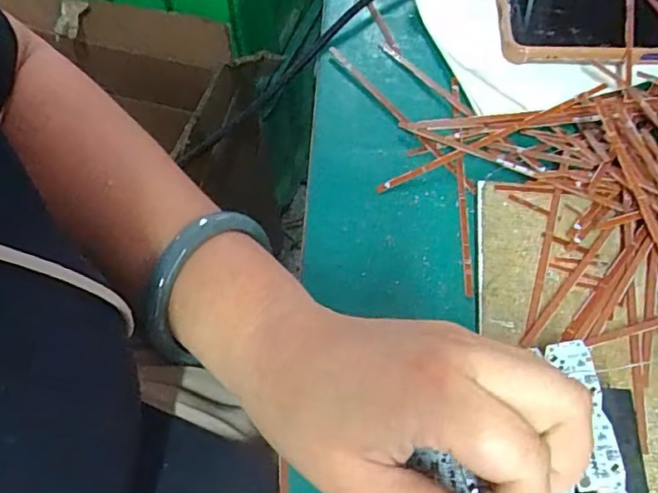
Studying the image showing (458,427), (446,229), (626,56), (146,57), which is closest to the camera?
(458,427)

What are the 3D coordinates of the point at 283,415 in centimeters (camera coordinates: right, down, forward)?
(-1.6, 5.9, 19.8)

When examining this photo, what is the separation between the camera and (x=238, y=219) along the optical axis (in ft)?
0.856

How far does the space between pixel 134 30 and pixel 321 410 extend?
28.92 inches

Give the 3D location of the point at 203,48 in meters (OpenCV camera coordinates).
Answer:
(-0.165, -0.262, 0.766)

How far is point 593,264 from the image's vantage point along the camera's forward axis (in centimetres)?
27.3

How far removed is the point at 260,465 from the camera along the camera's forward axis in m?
0.240

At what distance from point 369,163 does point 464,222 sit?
64 millimetres

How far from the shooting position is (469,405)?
0.175 m

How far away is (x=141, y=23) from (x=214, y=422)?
67.6 centimetres

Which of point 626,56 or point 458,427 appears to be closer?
point 458,427

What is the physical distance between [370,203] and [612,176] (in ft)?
0.429

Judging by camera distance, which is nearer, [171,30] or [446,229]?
[446,229]

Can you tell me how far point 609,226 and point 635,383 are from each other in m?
0.082

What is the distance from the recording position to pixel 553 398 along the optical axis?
0.177 meters

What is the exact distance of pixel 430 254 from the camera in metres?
0.294

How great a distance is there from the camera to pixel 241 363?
213 millimetres

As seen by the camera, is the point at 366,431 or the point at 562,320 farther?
the point at 562,320

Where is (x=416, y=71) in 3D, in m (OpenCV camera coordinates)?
(0.056, -0.112, 0.360)

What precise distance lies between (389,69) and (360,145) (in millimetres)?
66

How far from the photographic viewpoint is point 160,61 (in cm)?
80.1

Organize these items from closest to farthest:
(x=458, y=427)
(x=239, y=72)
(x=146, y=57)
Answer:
(x=458, y=427) → (x=239, y=72) → (x=146, y=57)

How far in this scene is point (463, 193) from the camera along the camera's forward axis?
0.311 meters
